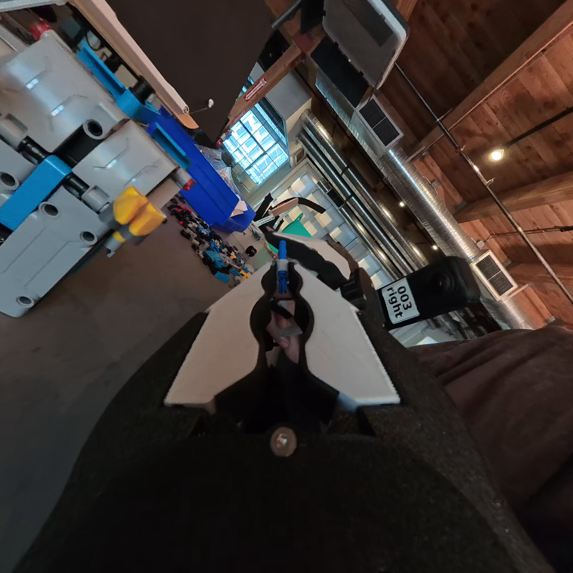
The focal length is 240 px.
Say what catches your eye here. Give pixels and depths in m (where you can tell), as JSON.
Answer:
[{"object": "small blue plastic connector pin", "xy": [282, 267], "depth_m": 0.136}, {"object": "wood-plank ceiling", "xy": [483, 77]}]

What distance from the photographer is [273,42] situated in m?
4.49

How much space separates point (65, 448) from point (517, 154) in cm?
401.8

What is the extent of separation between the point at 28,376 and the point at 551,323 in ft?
18.96

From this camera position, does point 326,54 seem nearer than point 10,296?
No

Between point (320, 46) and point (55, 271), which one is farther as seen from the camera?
point (320, 46)

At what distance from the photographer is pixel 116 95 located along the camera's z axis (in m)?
0.12

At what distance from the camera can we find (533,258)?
340.4cm

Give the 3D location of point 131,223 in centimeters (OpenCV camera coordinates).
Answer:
(-5.2, -2.1, 8.0)

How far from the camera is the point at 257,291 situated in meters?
0.10

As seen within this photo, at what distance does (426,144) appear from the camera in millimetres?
3162

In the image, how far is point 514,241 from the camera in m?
3.47

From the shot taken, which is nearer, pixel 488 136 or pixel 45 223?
pixel 45 223

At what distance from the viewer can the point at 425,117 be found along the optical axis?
10.595ft

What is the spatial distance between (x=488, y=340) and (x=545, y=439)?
164 millimetres

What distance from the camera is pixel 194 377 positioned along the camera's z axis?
0.07 meters

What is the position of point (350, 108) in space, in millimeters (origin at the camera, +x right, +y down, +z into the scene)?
(876, -2424, 3273)

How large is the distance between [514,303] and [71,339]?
4.70 meters
